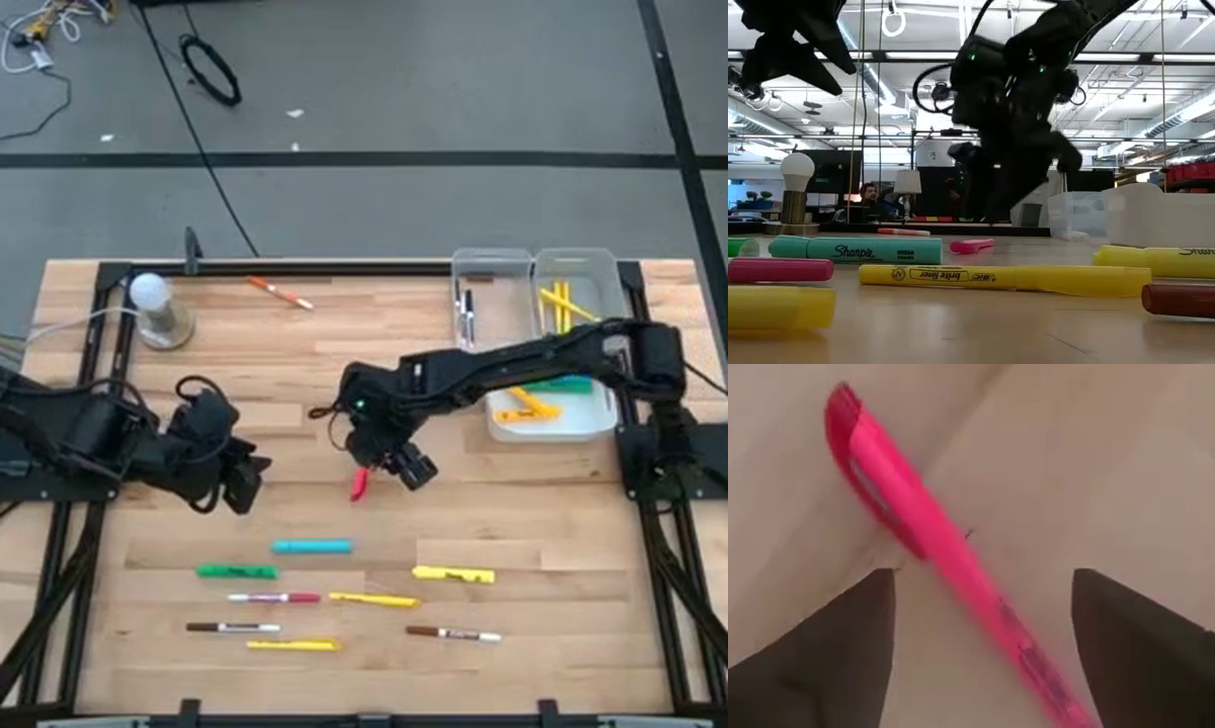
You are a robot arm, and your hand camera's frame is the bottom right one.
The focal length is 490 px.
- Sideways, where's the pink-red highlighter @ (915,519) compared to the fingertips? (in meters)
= left: 0.018
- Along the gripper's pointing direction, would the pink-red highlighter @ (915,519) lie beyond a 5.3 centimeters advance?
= No
